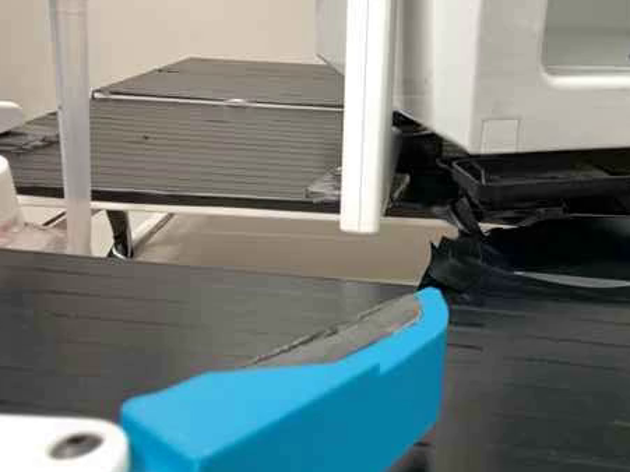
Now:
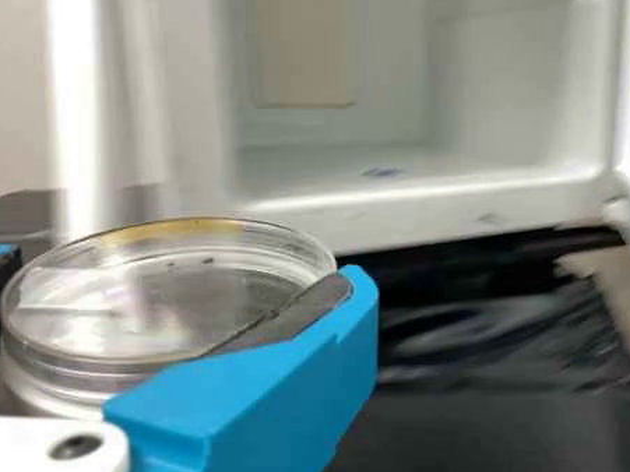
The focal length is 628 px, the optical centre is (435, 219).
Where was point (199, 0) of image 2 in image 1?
out of view
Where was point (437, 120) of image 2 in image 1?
out of view
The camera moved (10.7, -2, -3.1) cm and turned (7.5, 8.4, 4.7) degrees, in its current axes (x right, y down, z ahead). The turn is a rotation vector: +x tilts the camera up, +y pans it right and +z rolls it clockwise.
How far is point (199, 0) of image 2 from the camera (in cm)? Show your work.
In image 1: out of view, so can't triangulate
Estimated depth: about 30.2 cm
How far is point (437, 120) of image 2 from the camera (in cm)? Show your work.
In image 1: out of view, so can't triangulate
Estimated depth: about 66.5 cm
